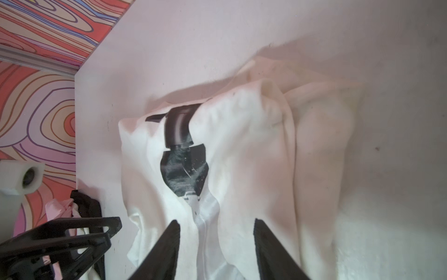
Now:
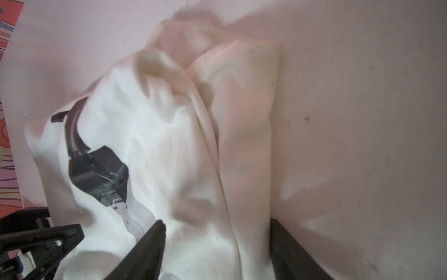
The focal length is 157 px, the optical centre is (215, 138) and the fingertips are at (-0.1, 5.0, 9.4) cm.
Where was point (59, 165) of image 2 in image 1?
[146, 155]
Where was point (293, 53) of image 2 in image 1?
[368, 95]
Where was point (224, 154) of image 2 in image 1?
[304, 163]
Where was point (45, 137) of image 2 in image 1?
[137, 131]
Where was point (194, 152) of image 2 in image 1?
[277, 158]
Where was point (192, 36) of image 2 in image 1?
[282, 72]
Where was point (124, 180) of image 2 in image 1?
[203, 177]
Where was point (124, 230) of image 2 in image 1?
[190, 220]
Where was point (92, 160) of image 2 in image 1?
[188, 154]
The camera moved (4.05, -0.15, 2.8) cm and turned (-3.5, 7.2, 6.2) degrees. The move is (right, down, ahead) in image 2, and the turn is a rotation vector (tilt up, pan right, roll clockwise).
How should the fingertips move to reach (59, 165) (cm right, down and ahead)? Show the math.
In image 1: (146, 155)
Lens distortion: small
Without the rotation = (146, 155) rotated by (3.5, -7.2, -6.2) degrees = (123, 155)
Disparity in x = 123 − 59 = 64 px
Pixels from centre = 123 − 215 = -92 px
Depth = (focal length × move right − pixels from centre × move ahead) / disparity = (157 × 4.05 − (-92) × 2.8) / 64 = (635.85 − (-257.6)) / 64 = 893.45 / 64 = 14.0 cm
Right of the camera ≈ -13.9 cm
Down from the camera ≈ 2.2 cm
From the fingertips = (right, down, depth) − fingertips = (-13.9, 2.2, 14.0) − (-0.1, 5.0, 9.4) = (-13.8, -2.8, 4.6) cm
Would closing now pinch that exact spot? no
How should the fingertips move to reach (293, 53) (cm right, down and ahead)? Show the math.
In image 1: (368, 95)
Lens distortion: small
Without the rotation = (368, 95) rotated by (3.5, -7.2, -6.2) degrees = (331, 75)
Disparity in x = 331 − 293 = 38 px
Pixels from centre = 331 − 215 = 116 px
Depth = (focal length × move right − pixels from centre × move ahead) / disparity = (157 × 4.05 − 116 × 2.8) / 38 = (635.85 − 324.8) / 38 = 311.05 / 38 = 8.2 cm
Right of the camera ≈ 4.1 cm
Down from the camera ≈ -4.2 cm
From the fingertips = (right, down, depth) − fingertips = (4.1, -4.2, 8.2) − (-0.1, 5.0, 9.4) = (4.2, -9.2, -1.2) cm
Would closing now pinch that exact spot? no
